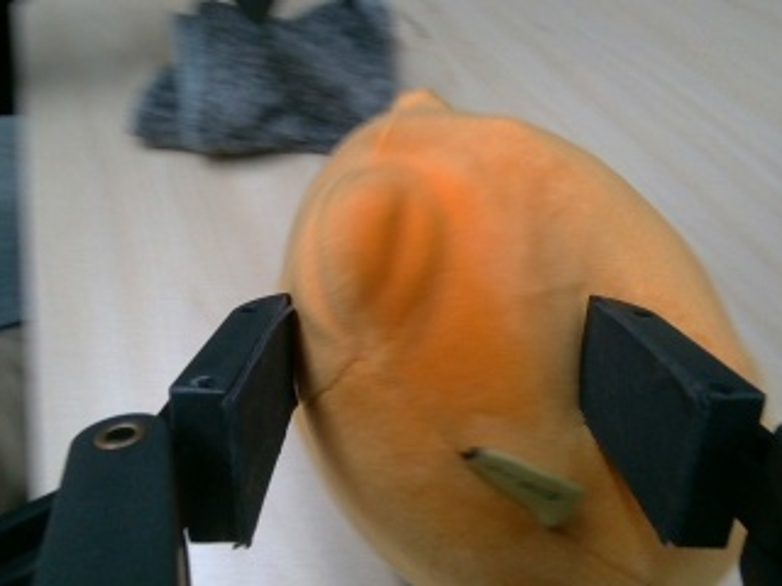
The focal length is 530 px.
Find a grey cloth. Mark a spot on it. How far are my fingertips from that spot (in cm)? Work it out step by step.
Where the fingertips would meet: pixel (427, 334), depth ≈ 11.2 cm
Grey cloth: pixel (267, 67), depth ≈ 27.3 cm
Forward = object depth - fingertip depth = 27.3 - 11.2 = 16.1 cm
Right of the fingertips ≈ -6.9 cm
Down from the fingertips ≈ -12.6 cm
Distance = √(forward² + right² + down²) = √(16.1² + (-6.9)² + (-12.6)²) = 21.6 cm
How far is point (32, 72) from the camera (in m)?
0.353
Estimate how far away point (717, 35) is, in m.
0.363
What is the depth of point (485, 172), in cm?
11.6
